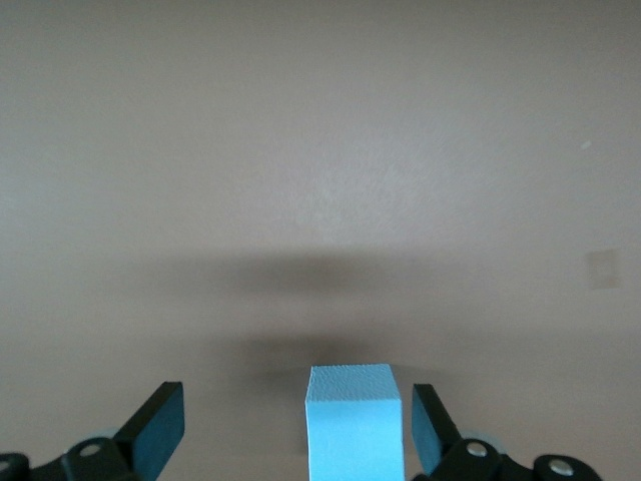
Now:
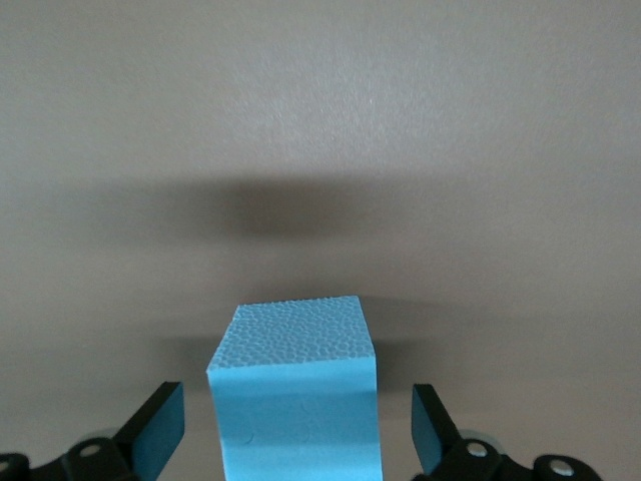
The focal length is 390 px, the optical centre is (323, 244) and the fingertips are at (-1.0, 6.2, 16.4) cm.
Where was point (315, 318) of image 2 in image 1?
[363, 376]
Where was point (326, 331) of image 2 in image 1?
[370, 384]
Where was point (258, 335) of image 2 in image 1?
[329, 384]
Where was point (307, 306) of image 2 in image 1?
[357, 369]
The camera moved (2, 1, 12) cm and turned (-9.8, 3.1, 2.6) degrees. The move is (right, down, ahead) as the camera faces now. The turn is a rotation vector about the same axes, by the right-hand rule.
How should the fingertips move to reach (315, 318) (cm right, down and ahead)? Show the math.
In image 1: (363, 376)
Lens distortion: small
Without the rotation = (363, 376) rotated by (9.8, -3.1, -2.6) degrees = (345, 303)
Parallax in x = 345 - 315 = 30 px
Pixels from centre = 345 - 323 = 22 px
Depth = (focal length * move right - pixels from centre * move ahead) / parallax = (390 * 2 - 22 * 12) / 30 = (780 - 264) / 30 = 516 / 30 = 17.2 cm
Right of the camera = (x - centre x) * depth / focal length = (315 - 323) * 17.2 / 390 = -0.4 cm
Down from the camera = (y - centre y) * depth / focal length = (318 - 244) * 17.2 / 390 = 3.3 cm
From the fingertips = (right, down, depth) - fingertips = (-0.4, 3.3, 17.2) - (-1.0, 6.2, 16.4) = (0.6, -2.9, 0.8) cm
Would the fingertips close on that exact spot? no
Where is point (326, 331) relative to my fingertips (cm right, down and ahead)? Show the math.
In image 1: (370, 384)
Lens distortion: small, but there's too little parallax to triangulate reliably
Depth by eye ~ 15.3 cm
Right of the camera = (x - centre x) * depth / focal length = (326 - 323) * 15.3 / 390 = 0.1 cm
Down from the camera = (y - centre y) * depth / focal length = (331 - 244) * 15.3 / 390 = 3.4 cm
From the fingertips = (right, down, depth) - fingertips = (0.1, 3.4, 15.3) - (-1.0, 6.2, 16.4) = (1.1, -2.8, -1.1) cm
Would the fingertips close on that exact spot? no
